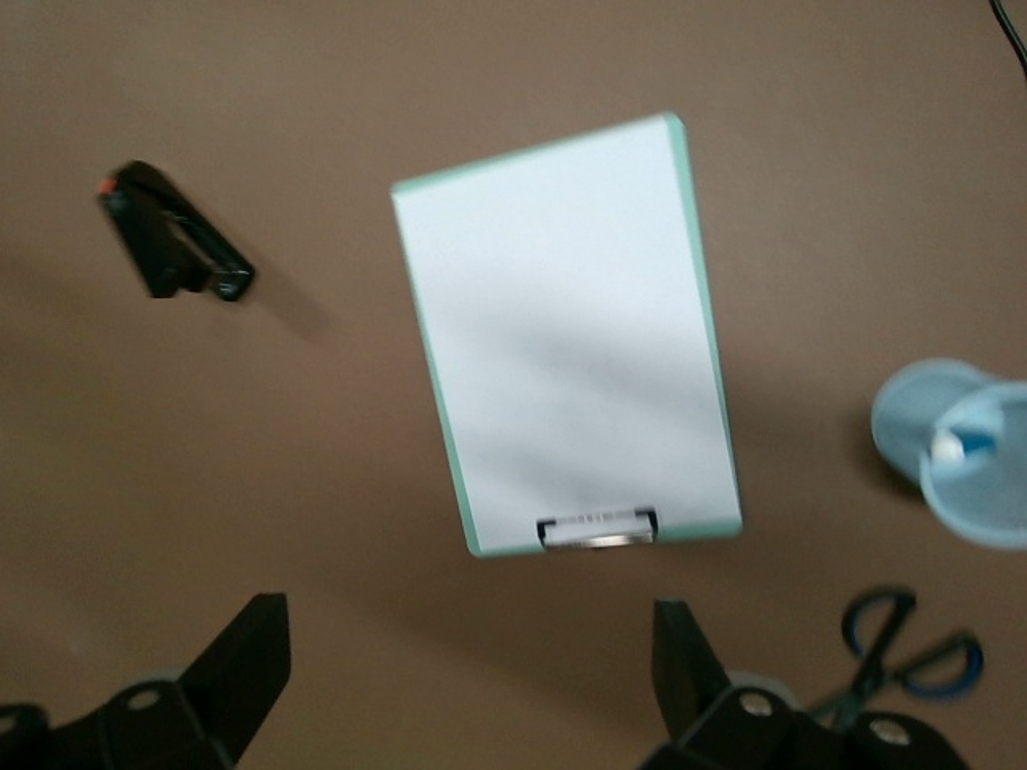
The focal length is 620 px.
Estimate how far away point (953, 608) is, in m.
0.45
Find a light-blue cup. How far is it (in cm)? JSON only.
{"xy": [947, 421], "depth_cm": 33.8}
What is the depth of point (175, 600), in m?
0.61
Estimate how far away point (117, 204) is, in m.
0.47
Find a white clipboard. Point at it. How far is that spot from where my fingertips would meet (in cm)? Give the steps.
Where the fingertips would meet: at (476, 613), depth ~ 16.4 cm
White clipboard: at (554, 255), depth ~ 46.6 cm
Ahead = object depth - fingertip depth = 46.6 - 16.4 = 30.2 cm
Right of the fingertips ~ 3.9 cm
Down from the fingertips ~ -15.9 cm
Total distance = sqrt(ahead**2 + right**2 + down**2) = sqrt(30.2**2 + 3.9**2 + (-15.9)**2) = 34.4 cm
